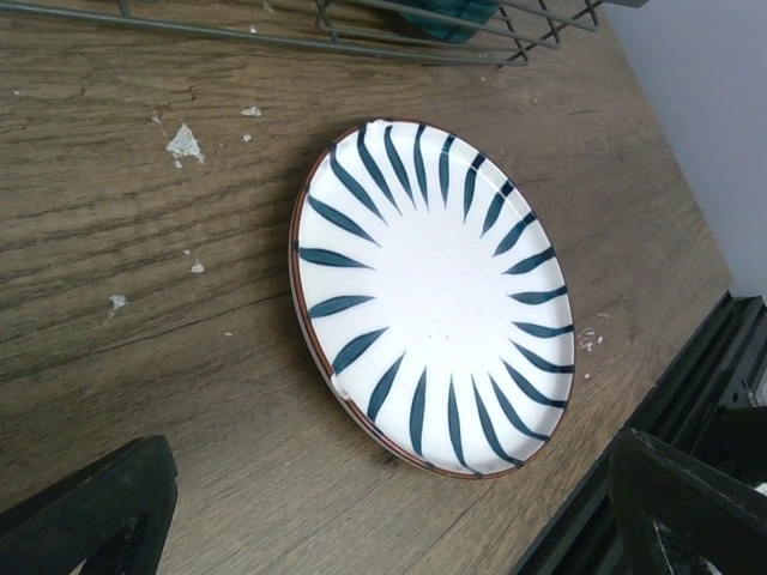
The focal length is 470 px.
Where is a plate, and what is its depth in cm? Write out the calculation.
Location: (427, 282)
Endpoints: (347, 132), (515, 467)
Size in pixels = √((515 - 347)² + (467 - 132)²) = 375 px
True size ≈ 19.4 cm
Depth = focal length · true size / size in pixels = 470 · 19.4 / 375 = 24.3 cm
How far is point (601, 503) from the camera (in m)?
0.304
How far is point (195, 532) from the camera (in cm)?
16.6
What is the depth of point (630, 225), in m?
0.460
